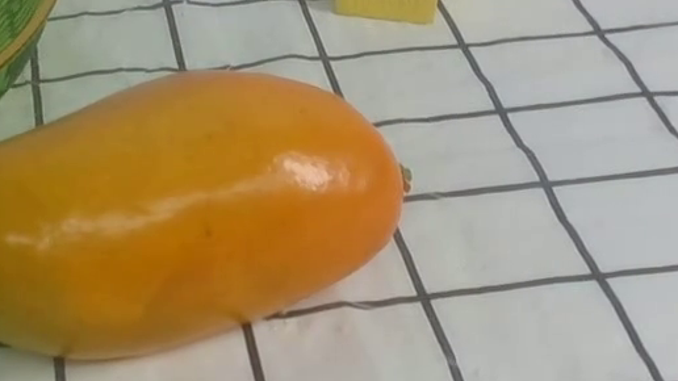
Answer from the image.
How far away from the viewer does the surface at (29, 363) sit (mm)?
287 millimeters.
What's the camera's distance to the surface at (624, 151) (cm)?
37.2 centimeters.
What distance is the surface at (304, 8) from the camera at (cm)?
43.5 centimeters.
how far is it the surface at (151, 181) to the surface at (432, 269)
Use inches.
3.6 inches.
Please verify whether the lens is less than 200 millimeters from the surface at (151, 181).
No.
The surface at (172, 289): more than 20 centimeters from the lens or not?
Yes.
